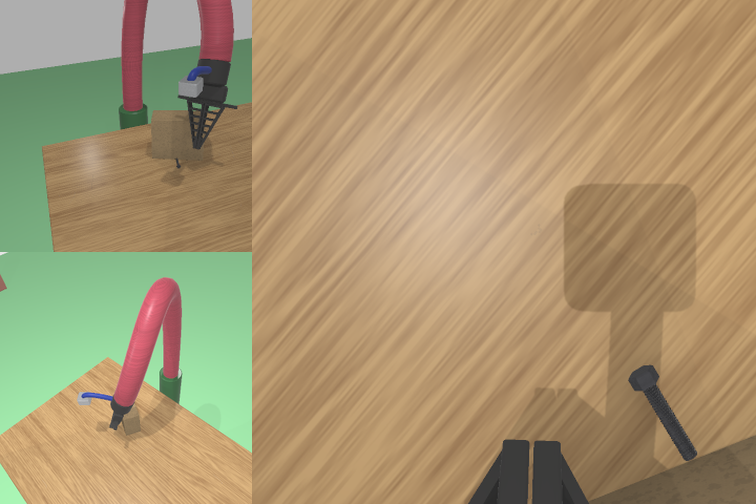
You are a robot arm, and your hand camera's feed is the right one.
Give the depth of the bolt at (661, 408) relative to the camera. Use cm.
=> 19.0
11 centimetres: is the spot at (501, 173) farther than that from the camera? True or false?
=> true
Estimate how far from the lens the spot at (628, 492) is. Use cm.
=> 19.3
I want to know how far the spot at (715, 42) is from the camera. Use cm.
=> 19.0
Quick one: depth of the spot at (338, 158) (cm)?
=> 19.5
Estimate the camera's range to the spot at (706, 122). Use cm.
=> 19.1
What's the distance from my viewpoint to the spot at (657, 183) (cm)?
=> 19.2
